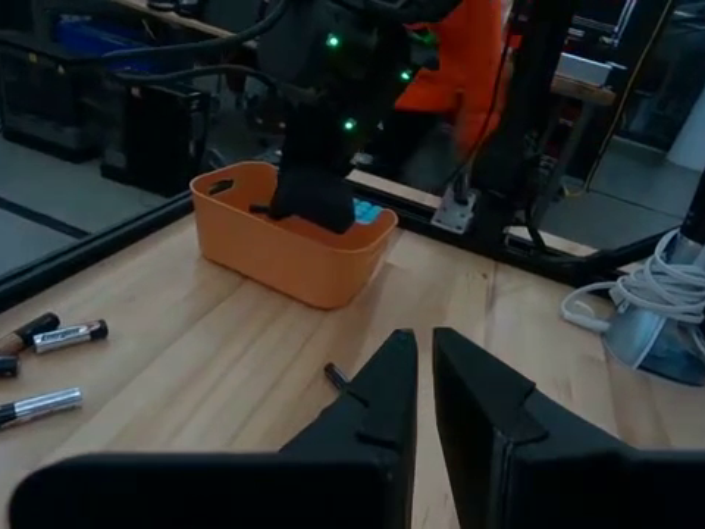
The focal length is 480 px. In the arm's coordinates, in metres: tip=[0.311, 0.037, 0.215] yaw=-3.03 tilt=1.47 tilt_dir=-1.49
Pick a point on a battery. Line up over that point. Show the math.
Battery: at (13, 413)
Going straight down, the gripper lands: below the image
Gap right in the image ≈ -0.192 m
Gap up in the image ≈ 0.136 m
Image right, in the arm's axes = (cos(yaw), sin(yaw)) = (cos(-3.03), sin(-3.03)) = (-0.994, -0.111)
Image up, in the arm's axes = (-sin(yaw), cos(yaw)) = (0.111, -0.994)
Move = gap right × image right + gap up × image up = -0.192 × (-0.994, -0.111) + 0.136 × (0.111, -0.994) = (0.206, -0.114) m
Target = tip + move = (0.311, 0.037) + (0.206, -0.114) = (0.517, -0.077) m
Length of the move = √(0.206² + (-0.114)²) = 0.235 m
Lined up to begin with (within 0.02 m)? 0.235 ≥ 0.02, so no
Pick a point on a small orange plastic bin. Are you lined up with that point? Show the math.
Small orange plastic bin: at (315, 263)
Going straight down, the gripper lands: below the image
Gap right in the image ≈ -0.031 m
Gap up in the image ≈ 0.316 m
Image right, in the arm's axes = (cos(yaw), sin(yaw)) = (cos(-3.03), sin(-3.03)) = (-0.994, -0.111)
Image up, in the arm's axes = (-sin(yaw), cos(yaw)) = (0.111, -0.994)
Move = gap right × image right + gap up × image up = -0.031 × (-0.994, -0.111) + 0.316 × (0.111, -0.994) = (0.066, -0.311) m
Target = tip + move = (0.311, 0.037) + (0.066, -0.311) = (0.377, -0.274) m
Length of the move = √(0.066² + (-0.311)²) = 0.318 m
Lined up (within 0.02 m)? 0.318 ≥ 0.02, so no
